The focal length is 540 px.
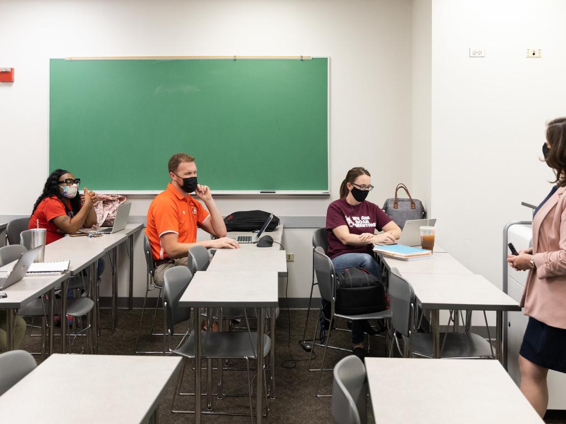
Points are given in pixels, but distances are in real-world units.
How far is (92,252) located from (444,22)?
119 inches

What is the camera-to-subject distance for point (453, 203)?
411 cm

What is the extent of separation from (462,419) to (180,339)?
3.05 metres

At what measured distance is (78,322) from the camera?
14.3 feet

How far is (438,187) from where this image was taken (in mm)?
4108

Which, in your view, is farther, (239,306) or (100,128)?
(100,128)

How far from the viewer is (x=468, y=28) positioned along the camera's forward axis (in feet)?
13.1

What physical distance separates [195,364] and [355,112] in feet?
10.1

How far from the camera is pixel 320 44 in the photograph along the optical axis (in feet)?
15.9

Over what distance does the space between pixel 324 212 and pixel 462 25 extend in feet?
6.40

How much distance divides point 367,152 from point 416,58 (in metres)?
0.92

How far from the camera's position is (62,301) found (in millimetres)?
3219

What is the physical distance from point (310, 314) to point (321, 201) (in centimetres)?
104

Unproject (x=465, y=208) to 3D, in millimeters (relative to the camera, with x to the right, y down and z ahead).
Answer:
(1407, -28, 4103)

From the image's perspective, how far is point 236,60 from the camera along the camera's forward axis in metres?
4.86

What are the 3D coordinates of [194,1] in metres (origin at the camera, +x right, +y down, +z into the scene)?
(-0.79, -1.89, 4.87)

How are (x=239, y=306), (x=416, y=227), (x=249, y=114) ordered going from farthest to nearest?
(x=249, y=114) > (x=416, y=227) > (x=239, y=306)

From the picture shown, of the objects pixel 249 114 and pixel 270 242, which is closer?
pixel 270 242

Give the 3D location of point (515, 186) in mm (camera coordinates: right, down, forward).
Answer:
(1783, -193, 4059)

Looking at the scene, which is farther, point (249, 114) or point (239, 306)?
point (249, 114)

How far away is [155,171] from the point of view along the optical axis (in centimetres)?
495

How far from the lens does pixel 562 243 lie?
204cm

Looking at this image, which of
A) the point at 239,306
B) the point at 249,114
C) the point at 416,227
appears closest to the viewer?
the point at 239,306
